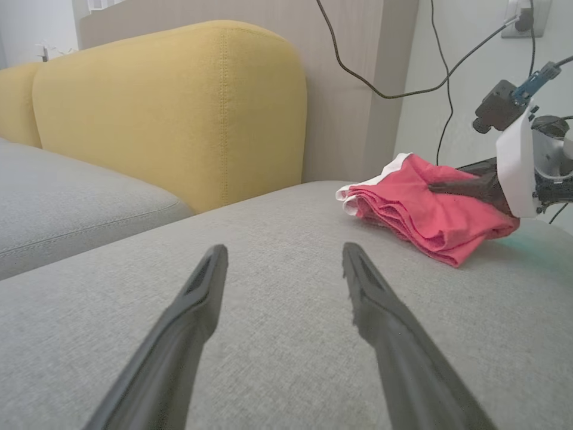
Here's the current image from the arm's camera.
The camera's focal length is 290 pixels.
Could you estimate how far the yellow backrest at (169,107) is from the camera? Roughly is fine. 585 mm.
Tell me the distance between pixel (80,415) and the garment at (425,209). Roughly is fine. 316 mm.
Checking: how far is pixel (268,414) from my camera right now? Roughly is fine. 139 mm.
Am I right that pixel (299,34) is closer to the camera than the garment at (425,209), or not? No.
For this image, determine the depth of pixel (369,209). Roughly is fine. 324 mm.
